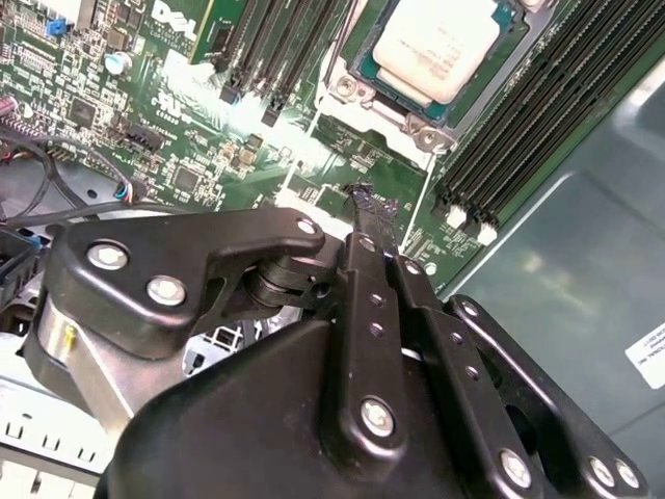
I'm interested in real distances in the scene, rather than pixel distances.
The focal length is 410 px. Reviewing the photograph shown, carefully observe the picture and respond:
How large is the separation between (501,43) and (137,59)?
165 millimetres

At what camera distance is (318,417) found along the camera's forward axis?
0.065 m

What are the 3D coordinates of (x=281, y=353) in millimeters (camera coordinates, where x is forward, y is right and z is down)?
(74, -9, 19)

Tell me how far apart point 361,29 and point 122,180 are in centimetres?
13.7

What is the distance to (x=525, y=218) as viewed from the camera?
21.8 centimetres

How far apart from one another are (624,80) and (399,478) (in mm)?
207

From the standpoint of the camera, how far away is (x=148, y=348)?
0.068 meters

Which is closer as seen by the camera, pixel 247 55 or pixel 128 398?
pixel 128 398

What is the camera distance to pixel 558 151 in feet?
0.668

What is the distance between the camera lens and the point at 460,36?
173mm

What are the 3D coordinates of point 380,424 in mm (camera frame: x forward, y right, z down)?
(61, 7, 26)

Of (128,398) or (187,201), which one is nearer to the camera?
(128,398)

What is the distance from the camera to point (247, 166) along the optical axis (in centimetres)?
21.8

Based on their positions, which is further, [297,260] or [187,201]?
[187,201]

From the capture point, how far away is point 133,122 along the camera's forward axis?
0.679 ft

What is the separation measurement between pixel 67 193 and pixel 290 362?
0.687 feet

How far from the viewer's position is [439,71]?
0.180 m

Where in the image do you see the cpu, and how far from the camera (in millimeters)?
[435, 43], 174 millimeters
